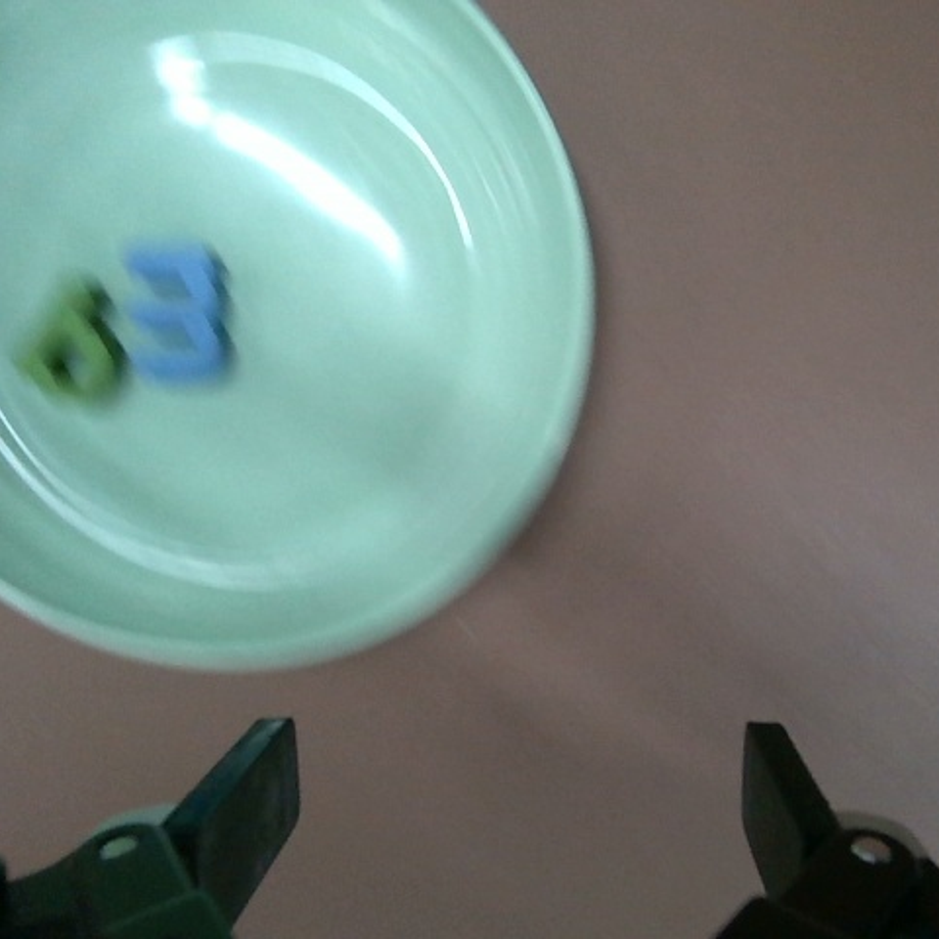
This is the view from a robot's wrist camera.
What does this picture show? A pale green plate holding a blue letter-shaped piece and a green one sits on a brownish surface, with two dark gripper jaws at the bottom edge.
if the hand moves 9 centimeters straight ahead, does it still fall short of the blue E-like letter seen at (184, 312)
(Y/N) N
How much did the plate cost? The photo can't tell us the plate's price.
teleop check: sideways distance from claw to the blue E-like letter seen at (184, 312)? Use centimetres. left by 9.7 centimeters
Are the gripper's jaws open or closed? open
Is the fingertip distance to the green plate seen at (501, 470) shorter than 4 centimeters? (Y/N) N
